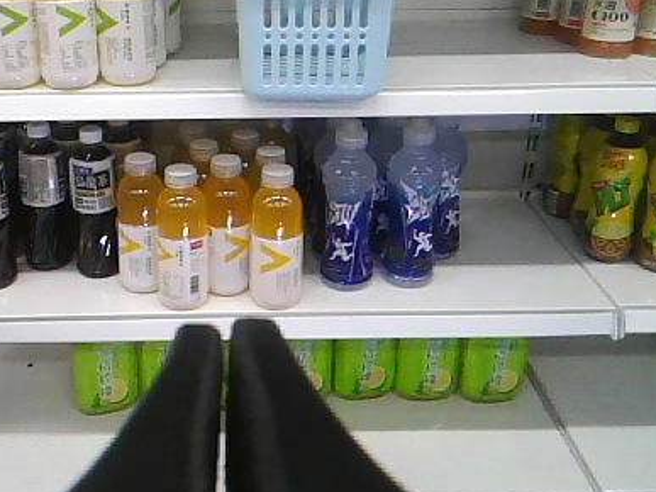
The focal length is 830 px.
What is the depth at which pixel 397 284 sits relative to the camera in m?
1.159

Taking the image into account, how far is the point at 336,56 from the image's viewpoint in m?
0.881

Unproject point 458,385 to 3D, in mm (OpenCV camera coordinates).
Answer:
(201, 218, 1378)

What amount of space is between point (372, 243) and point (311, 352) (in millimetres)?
204

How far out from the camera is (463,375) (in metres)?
1.359

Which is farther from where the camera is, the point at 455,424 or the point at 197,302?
the point at 455,424

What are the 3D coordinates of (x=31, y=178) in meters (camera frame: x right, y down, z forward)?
(-0.395, -0.087, 1.077)

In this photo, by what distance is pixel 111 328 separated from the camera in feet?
3.439

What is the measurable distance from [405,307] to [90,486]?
3.450 feet

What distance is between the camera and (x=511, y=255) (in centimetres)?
125.7

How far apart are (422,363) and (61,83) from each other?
2.312ft

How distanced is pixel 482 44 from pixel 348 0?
1.153ft

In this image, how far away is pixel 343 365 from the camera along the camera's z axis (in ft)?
4.320

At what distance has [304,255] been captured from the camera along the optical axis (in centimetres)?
120.2

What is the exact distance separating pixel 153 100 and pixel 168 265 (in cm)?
22.0

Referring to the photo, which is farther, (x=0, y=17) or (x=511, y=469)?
(x=511, y=469)

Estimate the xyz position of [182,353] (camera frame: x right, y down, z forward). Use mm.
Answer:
(-18, 13, 102)

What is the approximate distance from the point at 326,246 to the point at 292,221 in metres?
0.106

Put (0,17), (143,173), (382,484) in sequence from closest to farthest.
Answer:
(382,484), (0,17), (143,173)

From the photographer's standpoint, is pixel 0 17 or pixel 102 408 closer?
pixel 0 17

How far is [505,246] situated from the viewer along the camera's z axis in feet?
4.208

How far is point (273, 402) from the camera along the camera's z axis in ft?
0.307

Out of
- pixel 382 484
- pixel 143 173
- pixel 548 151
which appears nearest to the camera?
pixel 382 484
